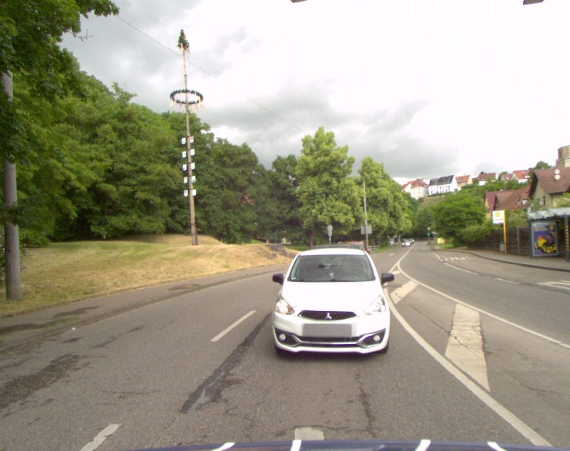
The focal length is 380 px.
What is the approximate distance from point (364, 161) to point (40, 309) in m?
56.9

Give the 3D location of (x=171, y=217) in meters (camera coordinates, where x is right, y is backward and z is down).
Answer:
(-13.78, -47.18, -0.90)

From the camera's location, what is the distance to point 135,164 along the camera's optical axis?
38644 mm

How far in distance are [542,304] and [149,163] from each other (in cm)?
3658

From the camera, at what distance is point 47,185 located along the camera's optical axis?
75.8 feet

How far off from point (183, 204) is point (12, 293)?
37.5 meters

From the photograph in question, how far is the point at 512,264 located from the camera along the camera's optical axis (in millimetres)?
20891

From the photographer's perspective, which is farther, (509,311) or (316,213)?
(316,213)

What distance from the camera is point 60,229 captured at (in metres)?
38.0

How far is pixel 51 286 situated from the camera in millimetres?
13076

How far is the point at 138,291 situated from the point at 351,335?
11147 mm

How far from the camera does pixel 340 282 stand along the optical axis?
660cm

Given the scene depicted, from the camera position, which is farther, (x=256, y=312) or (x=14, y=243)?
(x=14, y=243)

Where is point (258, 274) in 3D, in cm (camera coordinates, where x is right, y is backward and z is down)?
(-136, -2011, 263)

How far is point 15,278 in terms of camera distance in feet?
33.6

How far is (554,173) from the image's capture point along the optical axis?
160 feet

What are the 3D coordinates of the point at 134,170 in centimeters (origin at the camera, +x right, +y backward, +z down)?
(-1466, -3837, -528)

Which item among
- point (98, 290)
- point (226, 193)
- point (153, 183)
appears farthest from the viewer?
point (226, 193)

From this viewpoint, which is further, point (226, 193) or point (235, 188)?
point (235, 188)

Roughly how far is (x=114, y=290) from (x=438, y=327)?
10793 mm

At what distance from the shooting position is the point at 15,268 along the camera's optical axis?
33.7 ft

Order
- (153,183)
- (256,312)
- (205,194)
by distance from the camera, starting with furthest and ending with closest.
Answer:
(205,194)
(153,183)
(256,312)

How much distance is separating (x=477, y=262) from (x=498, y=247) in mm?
10410
